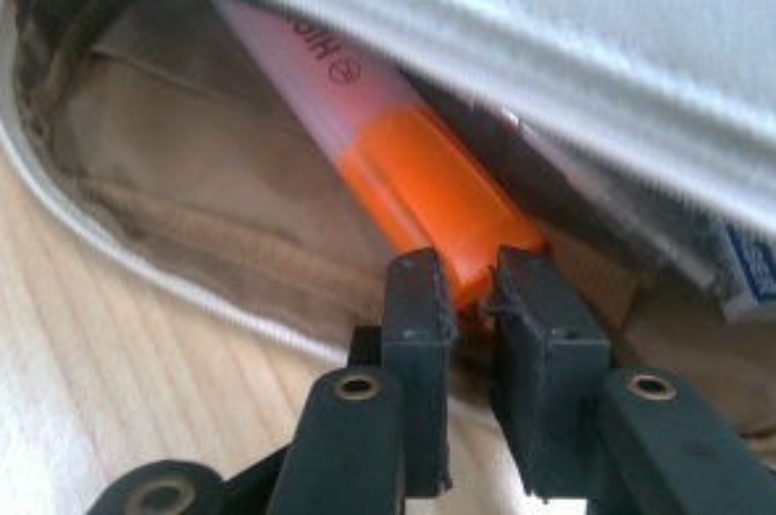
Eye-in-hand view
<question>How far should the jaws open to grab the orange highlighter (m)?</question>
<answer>~0.021 metres.</answer>
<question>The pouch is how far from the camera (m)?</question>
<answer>~0.069 metres.</answer>
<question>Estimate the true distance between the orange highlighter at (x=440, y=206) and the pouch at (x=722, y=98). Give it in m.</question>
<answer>~0.046 metres.</answer>
